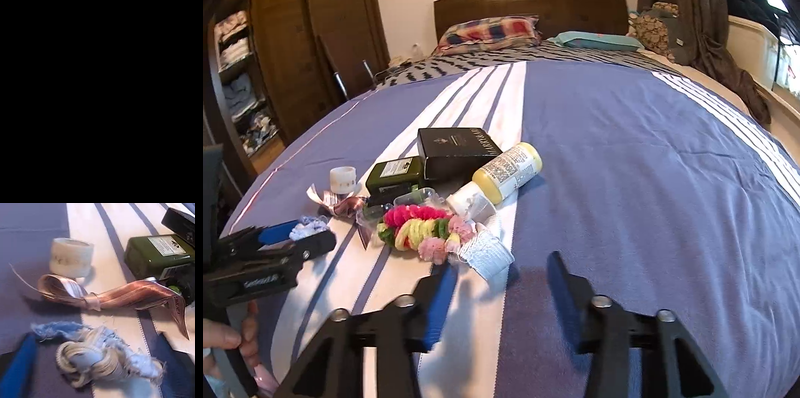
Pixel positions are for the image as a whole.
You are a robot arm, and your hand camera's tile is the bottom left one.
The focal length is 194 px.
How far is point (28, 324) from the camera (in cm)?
13.2
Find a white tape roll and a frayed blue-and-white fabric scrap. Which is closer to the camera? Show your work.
White tape roll: at (71, 258), depth: about 14.4 cm
Frayed blue-and-white fabric scrap: at (98, 360), depth: about 9.7 cm
Comparison: 9.7 < 14.4
Closer: frayed blue-and-white fabric scrap
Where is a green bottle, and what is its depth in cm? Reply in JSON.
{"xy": [161, 255], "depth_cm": 15.4}
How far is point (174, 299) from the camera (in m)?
0.132
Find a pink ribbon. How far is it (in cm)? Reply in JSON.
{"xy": [95, 298], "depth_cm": 13.5}
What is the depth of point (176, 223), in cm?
17.8
